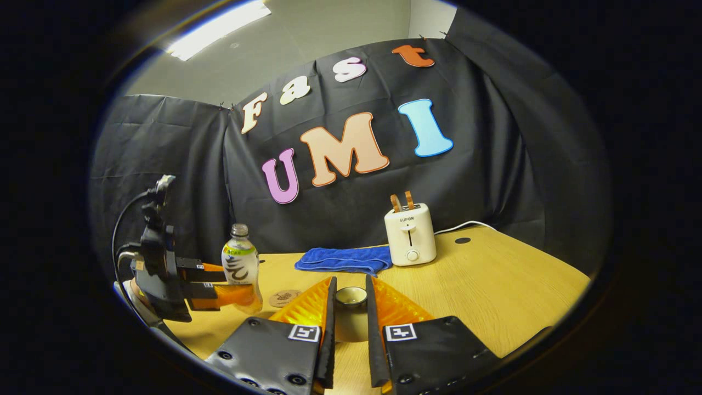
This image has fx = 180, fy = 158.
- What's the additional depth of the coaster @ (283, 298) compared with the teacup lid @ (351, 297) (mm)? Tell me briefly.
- Roughly 222 millimetres farther from the camera.
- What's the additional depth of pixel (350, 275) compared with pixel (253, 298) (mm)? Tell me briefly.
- Roughly 256 millimetres farther from the camera.
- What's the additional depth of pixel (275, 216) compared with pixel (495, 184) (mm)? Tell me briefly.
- Roughly 399 millimetres farther from the camera.
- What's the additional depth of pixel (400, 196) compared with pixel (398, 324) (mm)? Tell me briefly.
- Roughly 645 millimetres farther from the camera.
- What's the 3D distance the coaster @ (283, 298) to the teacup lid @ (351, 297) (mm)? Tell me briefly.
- About 328 millimetres apart.
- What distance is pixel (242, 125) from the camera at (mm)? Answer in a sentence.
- The depth is 1089 millimetres.
